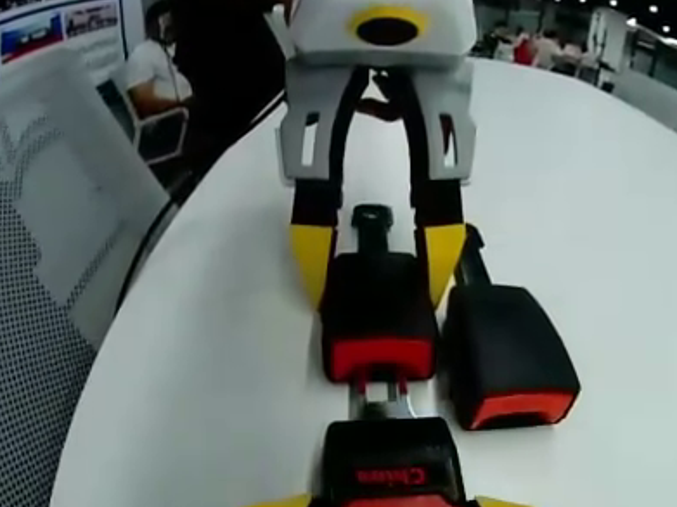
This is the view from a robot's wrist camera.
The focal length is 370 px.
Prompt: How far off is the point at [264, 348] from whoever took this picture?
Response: About 7.3 inches.

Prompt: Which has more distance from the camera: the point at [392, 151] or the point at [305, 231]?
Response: The point at [392, 151] is further.

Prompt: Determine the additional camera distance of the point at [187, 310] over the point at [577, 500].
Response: Depth difference is 4.2 inches.

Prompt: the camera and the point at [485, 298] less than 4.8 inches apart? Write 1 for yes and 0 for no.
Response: 0

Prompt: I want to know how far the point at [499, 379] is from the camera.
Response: Looks like 5.0 inches.

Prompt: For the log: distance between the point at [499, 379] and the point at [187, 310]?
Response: I'd say 7.0 inches.

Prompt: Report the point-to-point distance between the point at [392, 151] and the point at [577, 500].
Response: Roughly 14.3 inches in a straight line.

